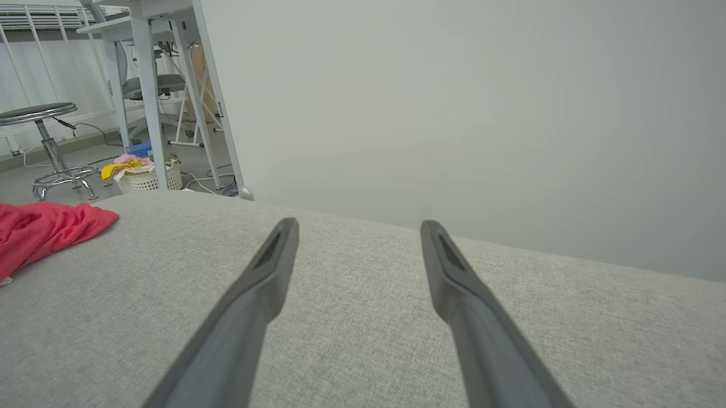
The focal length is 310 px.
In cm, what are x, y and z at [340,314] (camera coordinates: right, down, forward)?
(-1.5, 7.6, 21.0)

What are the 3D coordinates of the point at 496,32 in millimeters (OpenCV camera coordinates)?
(174, -224, 402)

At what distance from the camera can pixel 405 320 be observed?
0.205 m

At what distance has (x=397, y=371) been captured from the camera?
0.171 meters

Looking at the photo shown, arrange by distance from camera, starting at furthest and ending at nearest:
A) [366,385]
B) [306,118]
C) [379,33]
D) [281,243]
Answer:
1. [306,118]
2. [379,33]
3. [366,385]
4. [281,243]

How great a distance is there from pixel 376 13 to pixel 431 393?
18.97 inches

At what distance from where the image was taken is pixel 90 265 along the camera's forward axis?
0.910 feet

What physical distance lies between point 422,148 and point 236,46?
42.2 centimetres

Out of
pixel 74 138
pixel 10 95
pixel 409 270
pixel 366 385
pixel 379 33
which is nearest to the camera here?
pixel 366 385

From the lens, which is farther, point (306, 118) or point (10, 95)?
point (10, 95)

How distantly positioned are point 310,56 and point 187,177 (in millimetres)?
1357

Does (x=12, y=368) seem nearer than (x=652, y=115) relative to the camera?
Yes

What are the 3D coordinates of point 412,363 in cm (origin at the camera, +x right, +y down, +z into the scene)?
(2.8, 9.0, 17.5)

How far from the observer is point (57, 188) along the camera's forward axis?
5.179ft

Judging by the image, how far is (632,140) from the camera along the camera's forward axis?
0.390m

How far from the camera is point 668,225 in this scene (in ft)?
1.352

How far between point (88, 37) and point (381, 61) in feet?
10.159

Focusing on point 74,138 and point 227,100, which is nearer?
point 227,100

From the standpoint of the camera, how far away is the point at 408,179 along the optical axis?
0.553m

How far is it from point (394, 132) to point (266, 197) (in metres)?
0.385

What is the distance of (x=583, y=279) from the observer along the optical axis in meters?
0.247

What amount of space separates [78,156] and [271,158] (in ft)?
8.478

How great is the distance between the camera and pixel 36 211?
301mm
